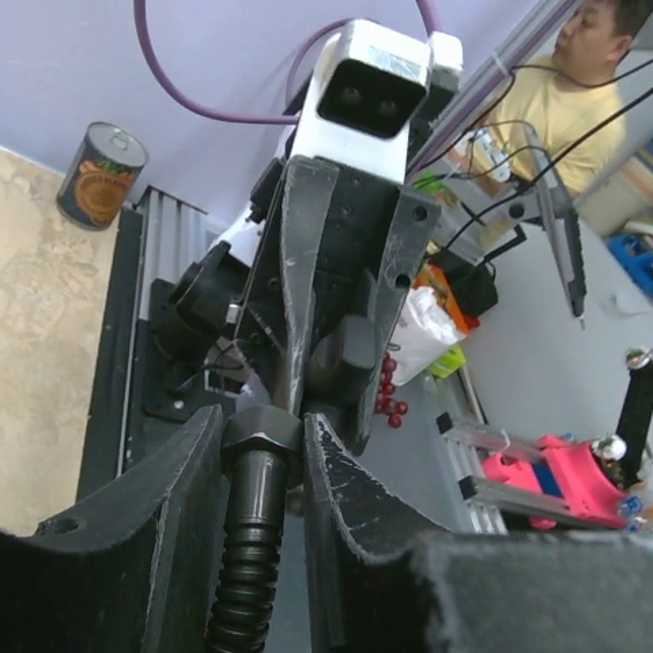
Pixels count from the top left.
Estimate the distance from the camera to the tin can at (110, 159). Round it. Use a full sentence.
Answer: In camera coordinates, the tin can at (110, 159) has a depth of 0.59 meters.
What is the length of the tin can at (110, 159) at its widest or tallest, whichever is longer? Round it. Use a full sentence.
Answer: The span of the tin can at (110, 159) along its longest direction is 0.12 meters.
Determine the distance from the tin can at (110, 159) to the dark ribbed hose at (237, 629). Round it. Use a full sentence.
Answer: The actual distance between the tin can at (110, 159) and the dark ribbed hose at (237, 629) is close to 0.58 meters.
